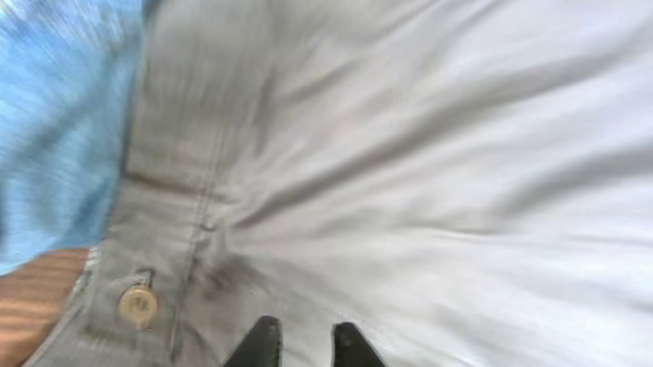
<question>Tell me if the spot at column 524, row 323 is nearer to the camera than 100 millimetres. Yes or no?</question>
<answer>no</answer>
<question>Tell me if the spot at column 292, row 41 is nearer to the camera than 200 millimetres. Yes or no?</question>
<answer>yes</answer>
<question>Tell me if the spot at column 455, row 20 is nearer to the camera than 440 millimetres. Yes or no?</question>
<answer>yes</answer>
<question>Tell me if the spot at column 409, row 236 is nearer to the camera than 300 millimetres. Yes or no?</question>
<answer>yes</answer>
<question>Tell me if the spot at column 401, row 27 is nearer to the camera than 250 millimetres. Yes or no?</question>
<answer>yes</answer>
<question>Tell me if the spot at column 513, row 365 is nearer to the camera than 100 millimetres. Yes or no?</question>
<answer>no</answer>
